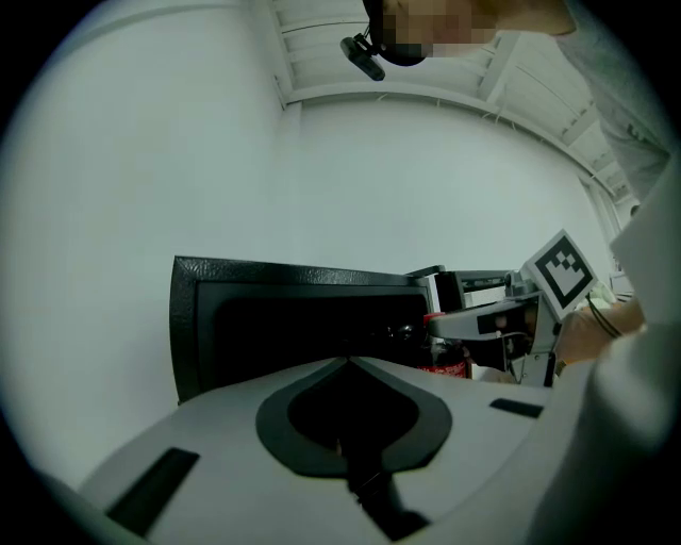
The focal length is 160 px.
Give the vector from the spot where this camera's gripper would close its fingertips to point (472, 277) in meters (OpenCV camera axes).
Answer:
(0.251, -0.045, 0.153)

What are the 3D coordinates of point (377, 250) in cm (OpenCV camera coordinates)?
(17.7, -10.9, 76.3)

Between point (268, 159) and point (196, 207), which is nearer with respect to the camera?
point (196, 207)

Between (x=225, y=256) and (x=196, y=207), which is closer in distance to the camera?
(x=196, y=207)

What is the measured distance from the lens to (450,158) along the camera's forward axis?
2.890 ft

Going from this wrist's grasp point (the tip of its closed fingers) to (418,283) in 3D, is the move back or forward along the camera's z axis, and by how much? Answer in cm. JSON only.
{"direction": "forward", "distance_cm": 16.9}

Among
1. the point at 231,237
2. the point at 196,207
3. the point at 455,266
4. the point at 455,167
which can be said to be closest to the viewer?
the point at 196,207

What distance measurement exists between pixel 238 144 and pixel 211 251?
1.635 feet

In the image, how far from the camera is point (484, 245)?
2.490 feet

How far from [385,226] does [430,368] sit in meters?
0.729

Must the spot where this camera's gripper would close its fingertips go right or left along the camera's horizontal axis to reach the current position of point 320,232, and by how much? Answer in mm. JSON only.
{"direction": "left", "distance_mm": 107}

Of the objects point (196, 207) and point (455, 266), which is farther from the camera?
point (455, 266)

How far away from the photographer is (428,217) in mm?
792

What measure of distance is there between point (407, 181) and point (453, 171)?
40.9cm

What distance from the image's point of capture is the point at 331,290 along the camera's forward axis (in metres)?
0.164

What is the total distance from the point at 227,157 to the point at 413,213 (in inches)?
35.30

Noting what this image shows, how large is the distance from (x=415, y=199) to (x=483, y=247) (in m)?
0.500

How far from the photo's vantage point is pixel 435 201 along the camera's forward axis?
810 millimetres

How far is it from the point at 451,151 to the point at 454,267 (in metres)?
0.936

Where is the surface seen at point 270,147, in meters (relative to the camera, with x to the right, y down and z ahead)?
(-0.430, -0.777, 0.794)

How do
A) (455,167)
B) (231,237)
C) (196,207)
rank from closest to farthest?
1. (196,207)
2. (231,237)
3. (455,167)

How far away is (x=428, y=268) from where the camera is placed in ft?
0.915

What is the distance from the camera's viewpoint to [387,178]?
0.840m

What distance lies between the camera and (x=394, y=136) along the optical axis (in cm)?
91.4

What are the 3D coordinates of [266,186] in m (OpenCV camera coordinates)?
(-0.396, -0.463, 0.755)

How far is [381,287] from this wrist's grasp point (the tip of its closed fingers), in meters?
0.119

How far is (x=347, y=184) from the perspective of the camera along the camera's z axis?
835mm
